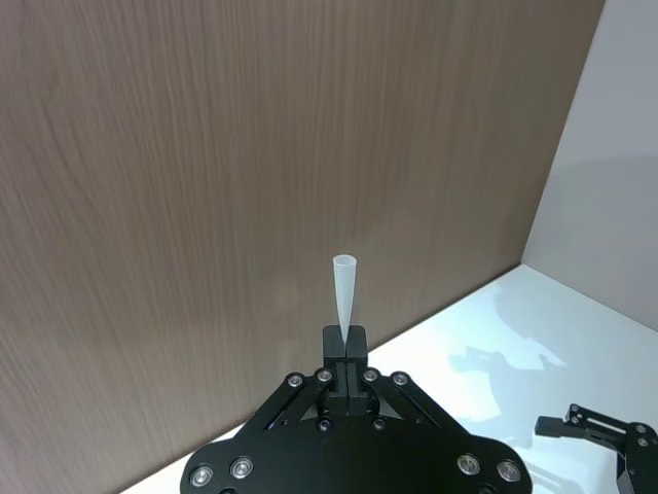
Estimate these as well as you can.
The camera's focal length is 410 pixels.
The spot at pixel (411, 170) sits 46 cm from the camera.
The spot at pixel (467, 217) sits 58 cm from the camera.
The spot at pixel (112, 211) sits 28 cm from the camera.
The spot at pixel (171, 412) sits 41 cm from the camera.
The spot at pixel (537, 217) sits 71 cm from the camera.
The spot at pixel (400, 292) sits 56 cm from the camera.
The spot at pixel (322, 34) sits 31 cm from the camera.
